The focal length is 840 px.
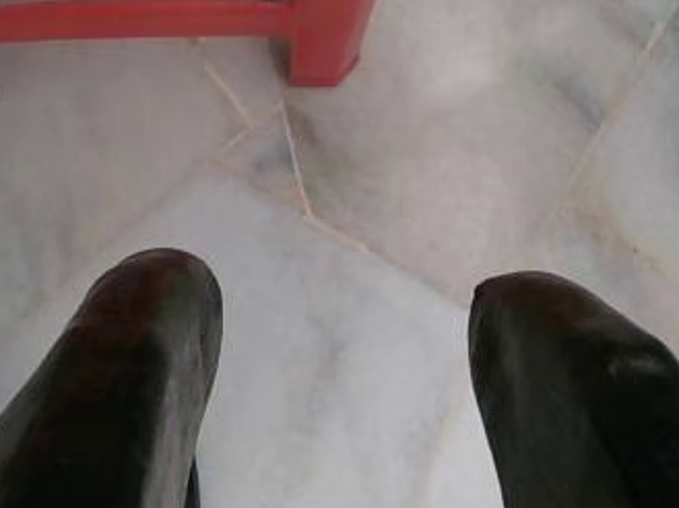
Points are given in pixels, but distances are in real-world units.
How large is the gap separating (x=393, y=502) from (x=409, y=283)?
175 millimetres

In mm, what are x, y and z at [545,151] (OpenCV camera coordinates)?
(176, -88, 721)

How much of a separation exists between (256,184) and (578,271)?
0.28 metres

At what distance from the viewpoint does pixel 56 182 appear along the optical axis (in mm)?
635

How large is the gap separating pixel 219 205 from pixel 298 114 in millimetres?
99

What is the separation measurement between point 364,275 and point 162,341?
23.77 inches

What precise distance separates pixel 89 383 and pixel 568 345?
0.142 feet

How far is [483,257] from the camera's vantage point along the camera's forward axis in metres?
0.70

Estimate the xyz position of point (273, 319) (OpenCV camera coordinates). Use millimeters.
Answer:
(-53, 51, 660)

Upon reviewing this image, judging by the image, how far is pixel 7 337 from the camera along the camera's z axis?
2.034 ft

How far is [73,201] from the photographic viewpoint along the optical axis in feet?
2.09

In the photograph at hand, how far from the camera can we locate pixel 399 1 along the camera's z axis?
70.4 cm

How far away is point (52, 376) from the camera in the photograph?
0.07 meters

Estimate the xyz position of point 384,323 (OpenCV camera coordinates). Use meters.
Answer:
(0.036, 0.056, 0.678)

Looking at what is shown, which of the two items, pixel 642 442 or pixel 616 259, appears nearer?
pixel 642 442

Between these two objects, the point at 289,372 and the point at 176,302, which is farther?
the point at 289,372

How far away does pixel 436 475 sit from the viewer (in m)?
0.68

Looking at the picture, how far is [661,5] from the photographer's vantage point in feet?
2.48

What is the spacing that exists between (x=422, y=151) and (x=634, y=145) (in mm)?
195

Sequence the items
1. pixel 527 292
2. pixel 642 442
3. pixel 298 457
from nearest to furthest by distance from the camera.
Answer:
pixel 642 442, pixel 527 292, pixel 298 457

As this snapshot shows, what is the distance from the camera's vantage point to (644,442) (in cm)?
6.5

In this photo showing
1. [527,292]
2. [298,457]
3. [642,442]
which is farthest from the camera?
[298,457]

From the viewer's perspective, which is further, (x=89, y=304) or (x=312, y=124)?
(x=312, y=124)
